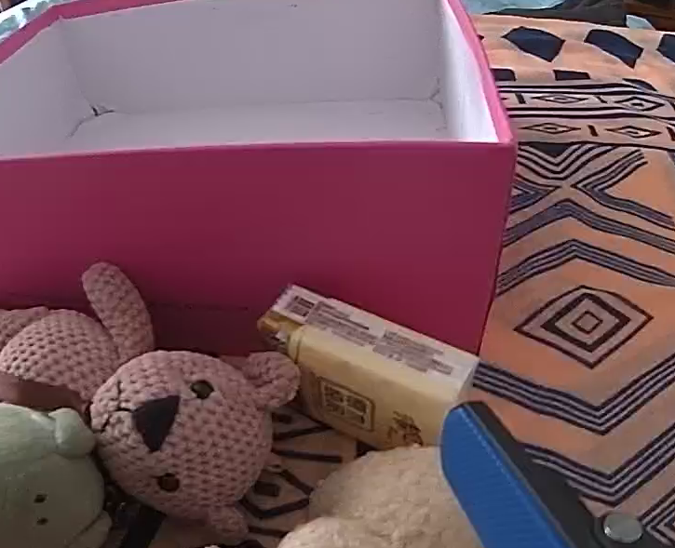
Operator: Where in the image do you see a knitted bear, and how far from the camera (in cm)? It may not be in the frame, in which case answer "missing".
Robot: x=164, y=423, 15.6 cm
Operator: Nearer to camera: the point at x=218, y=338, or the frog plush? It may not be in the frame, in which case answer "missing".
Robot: frog plush
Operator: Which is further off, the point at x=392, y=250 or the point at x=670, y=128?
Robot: point at x=670, y=128
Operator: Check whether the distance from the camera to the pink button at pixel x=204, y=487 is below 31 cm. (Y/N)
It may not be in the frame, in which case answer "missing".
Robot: missing
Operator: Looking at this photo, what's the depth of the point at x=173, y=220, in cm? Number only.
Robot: 18.4
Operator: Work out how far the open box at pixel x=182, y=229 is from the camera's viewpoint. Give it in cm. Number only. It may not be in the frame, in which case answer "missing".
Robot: 18.7
